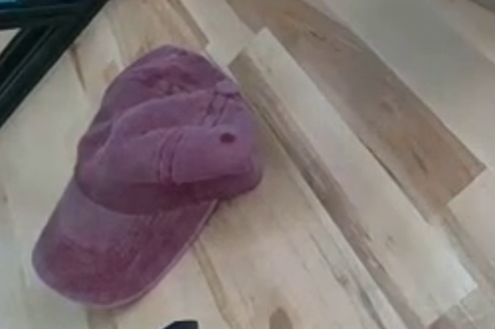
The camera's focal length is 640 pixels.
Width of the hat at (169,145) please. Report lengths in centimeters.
11.6

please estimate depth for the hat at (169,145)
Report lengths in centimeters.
41.8

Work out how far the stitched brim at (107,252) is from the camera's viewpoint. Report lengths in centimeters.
45.9

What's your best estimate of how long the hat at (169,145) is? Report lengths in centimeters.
20.3

